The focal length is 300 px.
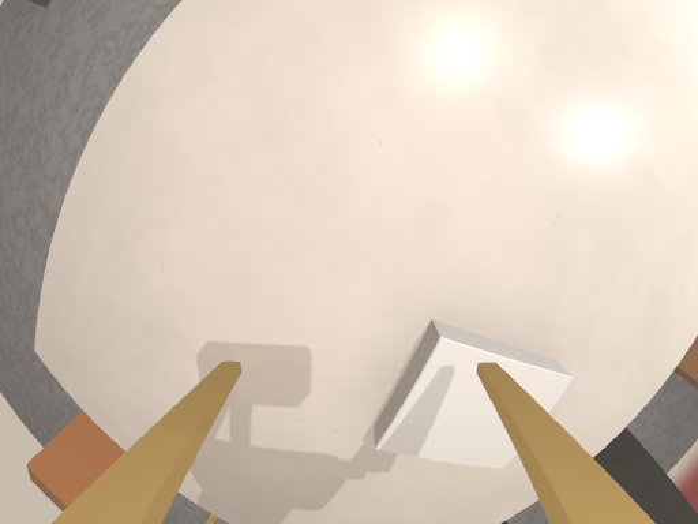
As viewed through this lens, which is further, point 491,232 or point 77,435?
point 77,435

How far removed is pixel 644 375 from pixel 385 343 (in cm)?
26.7

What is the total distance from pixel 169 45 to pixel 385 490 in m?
0.38

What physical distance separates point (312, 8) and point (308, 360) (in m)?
0.22

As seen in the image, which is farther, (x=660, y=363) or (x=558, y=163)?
(x=660, y=363)

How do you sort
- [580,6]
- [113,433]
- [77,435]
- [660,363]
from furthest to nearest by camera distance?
[77,435] → [113,433] → [660,363] → [580,6]

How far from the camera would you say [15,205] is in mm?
1139

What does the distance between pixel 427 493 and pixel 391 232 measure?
0.768 ft

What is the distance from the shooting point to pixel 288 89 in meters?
0.15

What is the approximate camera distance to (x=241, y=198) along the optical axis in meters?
0.16

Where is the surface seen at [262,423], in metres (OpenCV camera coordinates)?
(-0.065, 0.121, 0.200)

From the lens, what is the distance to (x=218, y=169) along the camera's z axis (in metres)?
0.16

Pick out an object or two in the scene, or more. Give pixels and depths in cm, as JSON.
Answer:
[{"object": "box", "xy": [457, 401], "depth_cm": 15.8}]

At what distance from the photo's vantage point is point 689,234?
0.14 m

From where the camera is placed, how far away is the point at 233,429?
0.20m

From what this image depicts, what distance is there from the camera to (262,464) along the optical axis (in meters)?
0.21

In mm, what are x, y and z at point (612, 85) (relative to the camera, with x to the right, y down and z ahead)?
(183, -123, 129)

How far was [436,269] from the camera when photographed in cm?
16.6
